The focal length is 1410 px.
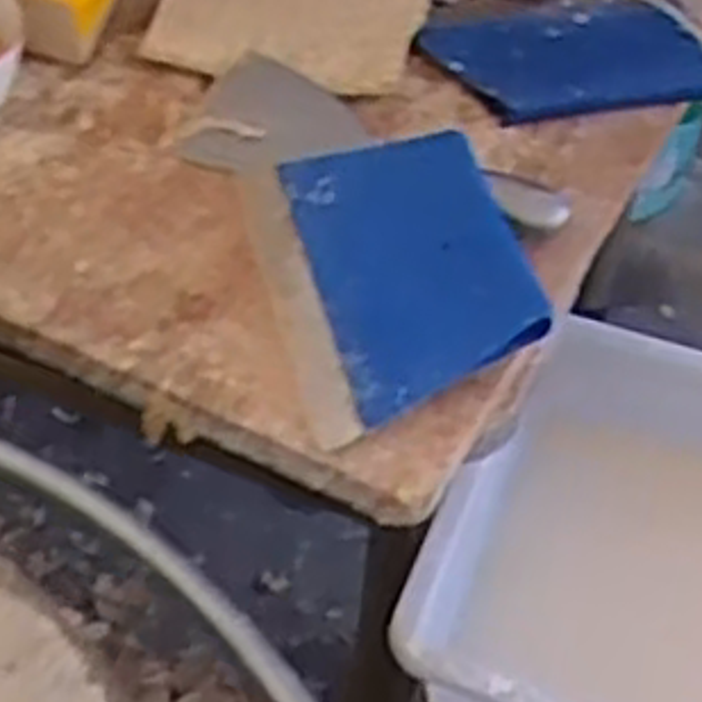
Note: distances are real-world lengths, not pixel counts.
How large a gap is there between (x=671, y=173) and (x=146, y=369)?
41.33 inches

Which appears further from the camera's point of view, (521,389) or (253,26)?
(253,26)

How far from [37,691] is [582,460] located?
18.38 inches

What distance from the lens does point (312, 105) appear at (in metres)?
0.811

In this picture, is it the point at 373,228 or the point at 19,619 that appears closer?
the point at 19,619

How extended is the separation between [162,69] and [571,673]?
1.495ft

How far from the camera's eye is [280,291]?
0.697m

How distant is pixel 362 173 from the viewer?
73.4 centimetres

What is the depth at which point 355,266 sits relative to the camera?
0.687 metres

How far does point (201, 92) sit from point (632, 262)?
0.858m

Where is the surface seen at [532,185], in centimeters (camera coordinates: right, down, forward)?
(9.6, -8.8, 74.2)

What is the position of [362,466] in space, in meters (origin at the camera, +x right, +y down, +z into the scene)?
(0.005, 0.051, 0.627)

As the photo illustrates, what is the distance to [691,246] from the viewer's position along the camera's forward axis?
1599 mm

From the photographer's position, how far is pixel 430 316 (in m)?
0.664

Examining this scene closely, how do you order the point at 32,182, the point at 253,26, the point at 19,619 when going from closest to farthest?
1. the point at 19,619
2. the point at 32,182
3. the point at 253,26

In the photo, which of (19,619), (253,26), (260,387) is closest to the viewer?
(19,619)

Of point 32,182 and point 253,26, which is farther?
point 253,26

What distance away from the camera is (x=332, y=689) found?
3.960 feet

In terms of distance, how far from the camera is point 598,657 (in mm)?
909

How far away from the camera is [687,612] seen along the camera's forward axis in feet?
2.993

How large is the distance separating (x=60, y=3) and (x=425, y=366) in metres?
0.316

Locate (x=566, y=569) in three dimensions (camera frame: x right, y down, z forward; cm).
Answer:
(13.7, 13.8, 90.6)

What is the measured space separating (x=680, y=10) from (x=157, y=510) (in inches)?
25.79
